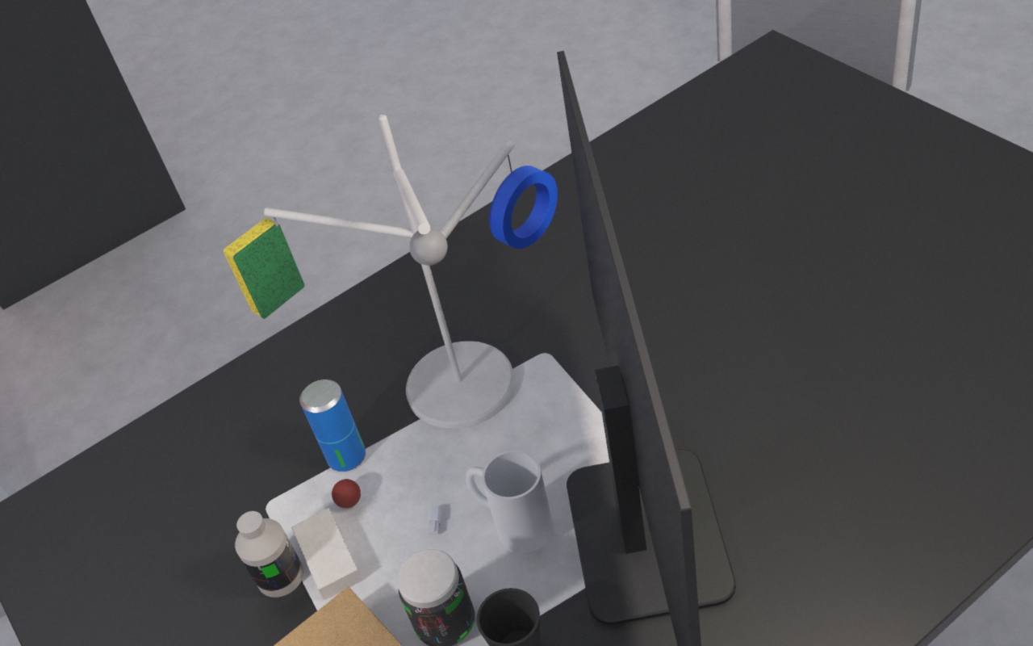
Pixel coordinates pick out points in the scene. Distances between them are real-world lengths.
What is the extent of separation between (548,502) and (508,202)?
1.242 feet

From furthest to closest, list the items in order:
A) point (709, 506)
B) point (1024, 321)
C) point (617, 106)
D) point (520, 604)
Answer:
point (617, 106) → point (1024, 321) → point (709, 506) → point (520, 604)

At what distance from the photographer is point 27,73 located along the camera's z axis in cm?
282.0

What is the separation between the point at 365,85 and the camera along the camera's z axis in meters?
3.63

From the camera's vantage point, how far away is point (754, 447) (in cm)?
140.6

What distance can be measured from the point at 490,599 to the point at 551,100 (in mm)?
2399

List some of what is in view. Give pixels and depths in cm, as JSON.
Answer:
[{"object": "monitor", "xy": [636, 454], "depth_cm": 117.9}, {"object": "bottle", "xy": [268, 555], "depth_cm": 130.3}]

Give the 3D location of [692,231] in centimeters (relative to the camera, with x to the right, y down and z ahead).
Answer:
(26.6, -13.9, 169.7)

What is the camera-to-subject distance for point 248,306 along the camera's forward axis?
9.776 feet

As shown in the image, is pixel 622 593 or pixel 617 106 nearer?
pixel 622 593

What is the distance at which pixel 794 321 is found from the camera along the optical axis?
154.0cm

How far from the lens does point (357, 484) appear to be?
4.690 feet

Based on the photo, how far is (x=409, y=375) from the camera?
5.135 feet

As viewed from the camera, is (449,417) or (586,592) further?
(449,417)

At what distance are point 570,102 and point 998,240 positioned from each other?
0.78 metres

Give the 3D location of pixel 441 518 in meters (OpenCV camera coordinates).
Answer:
(-0.095, 0.244, 1.402)

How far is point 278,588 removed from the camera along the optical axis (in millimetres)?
1348

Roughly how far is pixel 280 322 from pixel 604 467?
168.5cm
